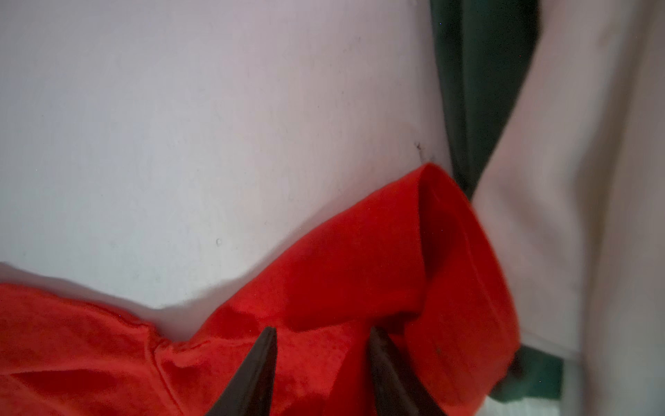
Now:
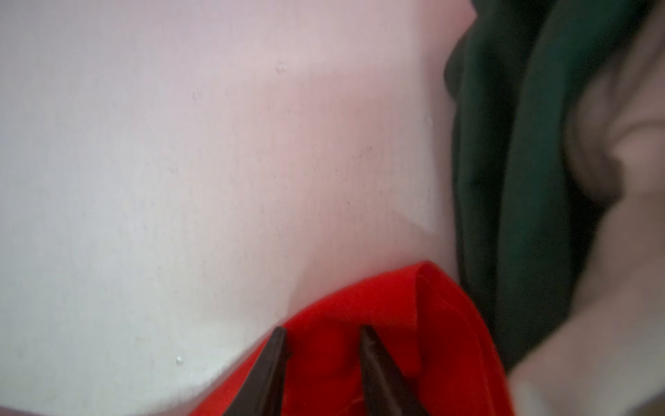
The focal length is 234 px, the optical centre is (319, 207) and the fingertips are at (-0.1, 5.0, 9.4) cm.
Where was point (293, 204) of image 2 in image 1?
[296, 101]
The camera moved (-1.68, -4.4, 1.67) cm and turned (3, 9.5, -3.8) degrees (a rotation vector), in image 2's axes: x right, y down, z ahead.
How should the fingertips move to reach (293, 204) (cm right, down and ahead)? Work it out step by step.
Match in image 1: (296, 101)
Lens distortion: small, but non-square pixels can throw off triangulation
Depth ≈ 10.1 cm
Right of the camera = (x − centre x) × depth / focal length = (293 − 319) × 10.1 / 234 = -1.1 cm
Down from the camera = (y − centre y) × depth / focal length = (204 − 207) × 10.1 / 234 = -0.1 cm
From the fingertips = (right, down, depth) − fingertips = (-1.1, -0.1, 10.1) − (-0.1, 5.0, 9.4) = (-1.0, -5.1, 0.7) cm
Between the fingers? no
